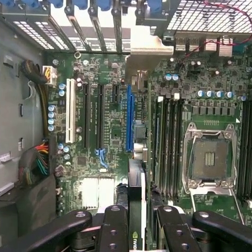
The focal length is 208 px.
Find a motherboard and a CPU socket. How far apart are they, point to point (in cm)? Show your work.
Motherboard: pixel (101, 78), depth ≈ 28.7 cm
CPU socket: pixel (211, 157), depth ≈ 29.4 cm
Gap in the image plane ≈ 19.1 cm
Depth gap = 29.4 - 28.7 = 0.7 cm
Straight-line distance = √(gap in the image plane² + depth gap²) = √(19.1² + 0.7²) = 19.1 cm
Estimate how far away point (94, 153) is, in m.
0.292
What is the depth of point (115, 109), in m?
0.289
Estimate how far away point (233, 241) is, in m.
0.084
